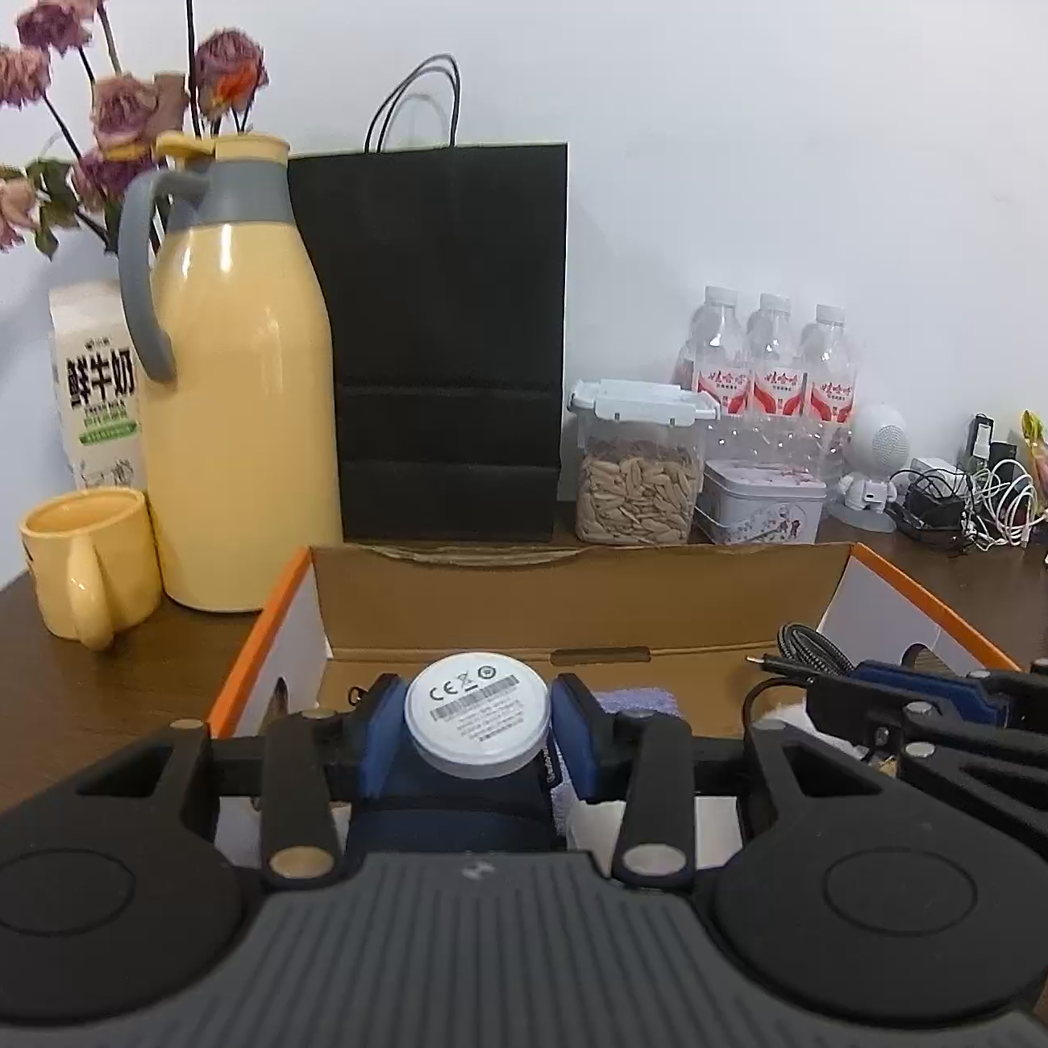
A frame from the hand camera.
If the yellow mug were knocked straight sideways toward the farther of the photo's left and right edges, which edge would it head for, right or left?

right

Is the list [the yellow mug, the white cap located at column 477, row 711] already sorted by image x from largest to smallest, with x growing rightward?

no

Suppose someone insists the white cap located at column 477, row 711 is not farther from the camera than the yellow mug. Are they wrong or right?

right

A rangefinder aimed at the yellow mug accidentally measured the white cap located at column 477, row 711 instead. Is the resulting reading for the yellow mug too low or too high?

too low

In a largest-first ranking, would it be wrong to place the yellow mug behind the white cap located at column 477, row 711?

yes

